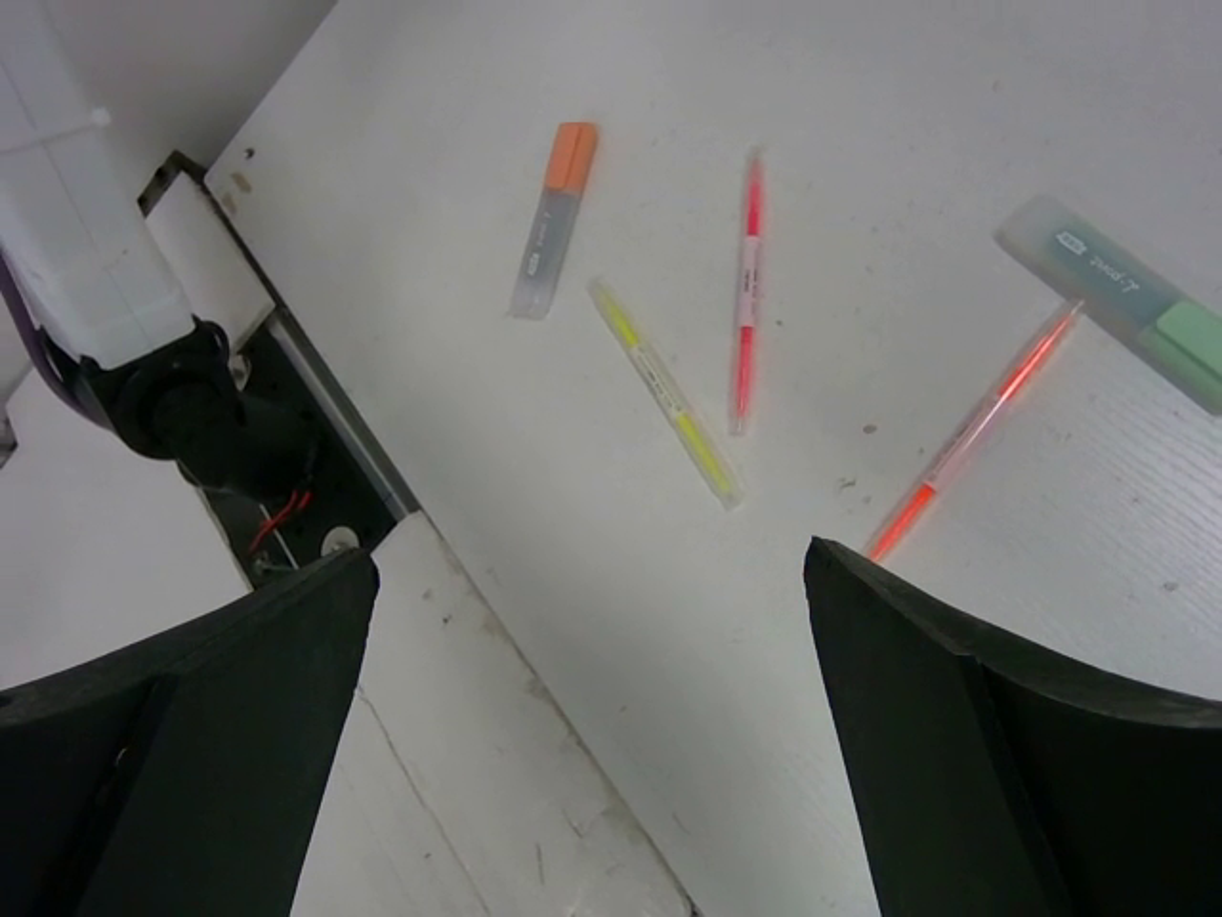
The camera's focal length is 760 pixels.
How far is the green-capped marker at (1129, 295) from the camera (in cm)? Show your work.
Actual span ≈ 2.8 cm
Opposite edges: (1104, 328), (1150, 270)
Span in pixels = √((1150 - 1104)² + (328 - 270)²) = 74 px
Distance from the camera = focal length × actual span / span in pixels = 760 × 2.8 / 74 = 28.8 cm
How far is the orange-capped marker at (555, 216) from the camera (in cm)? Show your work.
Actual span ≈ 11.7 cm
Opposite edges: (528, 318), (581, 122)
Span in pixels = √((581 - 528)² + (318 - 122)²) = 203 px
Distance from the camera = focal length × actual span / span in pixels = 760 × 11.7 / 203 = 43.8 cm
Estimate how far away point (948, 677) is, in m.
0.09
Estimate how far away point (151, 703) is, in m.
0.08
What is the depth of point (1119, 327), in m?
0.31
